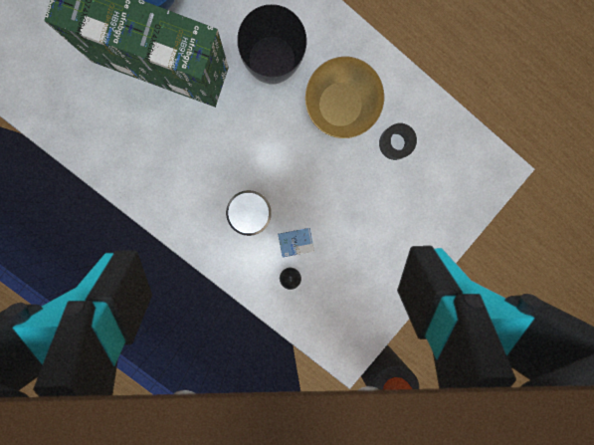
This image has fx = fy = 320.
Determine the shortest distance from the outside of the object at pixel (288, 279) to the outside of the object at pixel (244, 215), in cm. 8
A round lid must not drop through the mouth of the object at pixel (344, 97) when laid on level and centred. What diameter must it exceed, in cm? 13
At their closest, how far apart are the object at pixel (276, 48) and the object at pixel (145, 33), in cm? 2
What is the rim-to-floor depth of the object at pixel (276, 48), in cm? 6
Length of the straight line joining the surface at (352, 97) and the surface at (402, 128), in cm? 10
